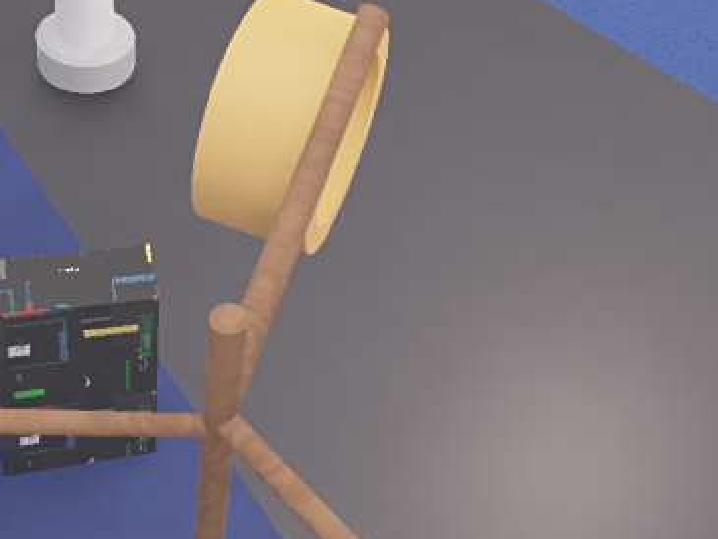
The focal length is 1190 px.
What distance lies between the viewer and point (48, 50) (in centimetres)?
91.1

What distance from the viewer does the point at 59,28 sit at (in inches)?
35.79

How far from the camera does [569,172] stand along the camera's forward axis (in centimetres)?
95.2

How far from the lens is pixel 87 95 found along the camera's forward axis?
0.93m

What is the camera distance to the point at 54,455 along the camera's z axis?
717 millimetres

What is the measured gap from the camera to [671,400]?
820 millimetres

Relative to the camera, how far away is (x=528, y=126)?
3.216ft

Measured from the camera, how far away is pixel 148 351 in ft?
2.16

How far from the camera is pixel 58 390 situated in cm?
66.7
